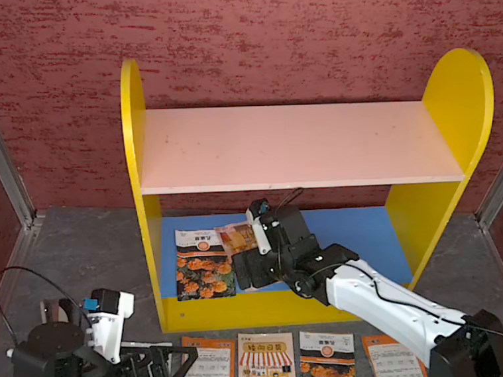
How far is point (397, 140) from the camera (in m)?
0.780
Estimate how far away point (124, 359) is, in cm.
58.1
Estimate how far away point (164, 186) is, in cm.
70.0
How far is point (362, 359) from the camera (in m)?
0.978
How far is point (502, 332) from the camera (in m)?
0.534
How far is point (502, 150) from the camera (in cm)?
112.2
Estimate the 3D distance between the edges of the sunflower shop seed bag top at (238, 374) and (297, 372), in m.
0.116
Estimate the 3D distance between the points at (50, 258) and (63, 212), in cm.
15.5
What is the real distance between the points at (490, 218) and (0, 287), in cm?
123.9
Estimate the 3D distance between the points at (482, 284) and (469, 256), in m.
0.091
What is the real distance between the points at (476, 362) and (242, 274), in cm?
39.8
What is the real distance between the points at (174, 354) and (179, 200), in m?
0.697
